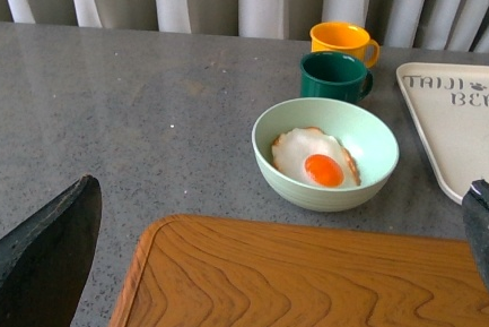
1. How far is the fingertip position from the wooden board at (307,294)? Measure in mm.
250
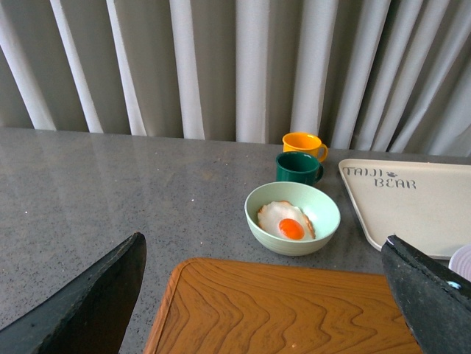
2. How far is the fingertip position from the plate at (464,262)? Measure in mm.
414
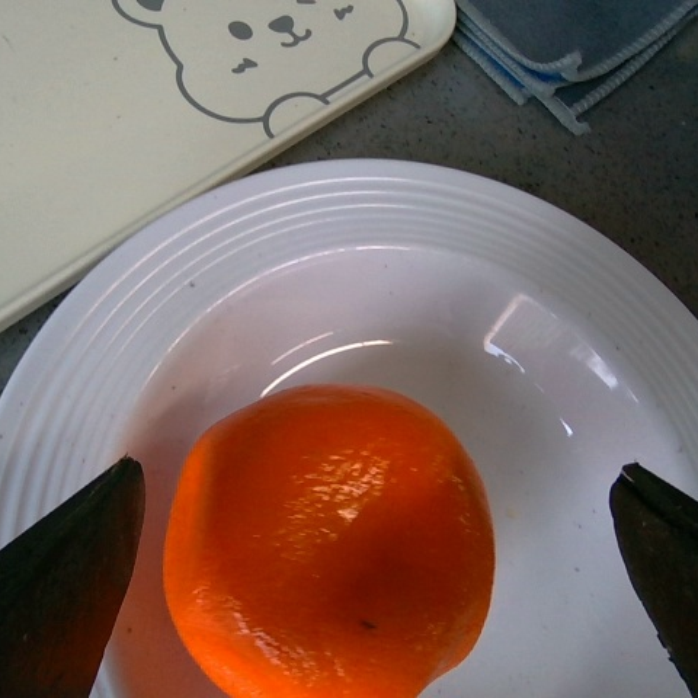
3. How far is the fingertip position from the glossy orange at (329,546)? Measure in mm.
14
